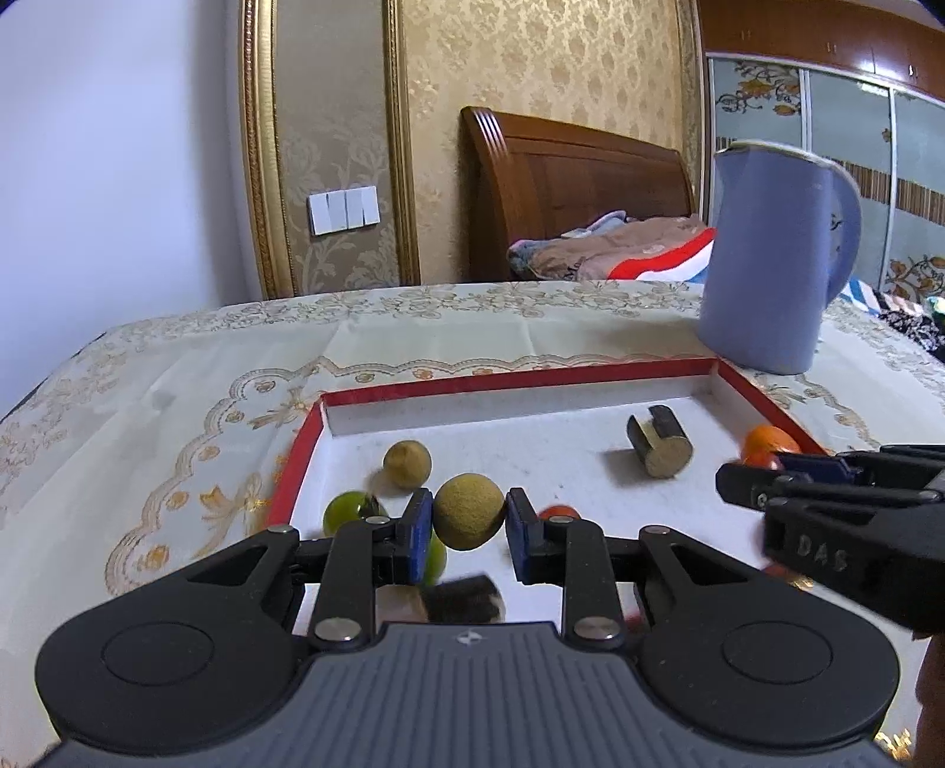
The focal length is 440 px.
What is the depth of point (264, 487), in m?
0.256
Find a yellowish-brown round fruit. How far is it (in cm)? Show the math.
Position in the image: (467, 505)
Edges: (468, 473), (468, 549)
Size in the image = 549 - 473 = 76 px
True size ~ 2.6 cm
Depth = focal length * true size / size in the image = 440 * 2.6 / 76 = 15.1 cm
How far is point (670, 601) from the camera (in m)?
0.069
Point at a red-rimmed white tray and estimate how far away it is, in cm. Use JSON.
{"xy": [549, 433], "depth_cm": 30.4}
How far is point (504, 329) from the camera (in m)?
0.476
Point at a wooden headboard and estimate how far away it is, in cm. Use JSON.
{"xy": [546, 177], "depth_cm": 127.3}
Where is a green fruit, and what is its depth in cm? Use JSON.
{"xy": [352, 505], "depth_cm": 20.4}
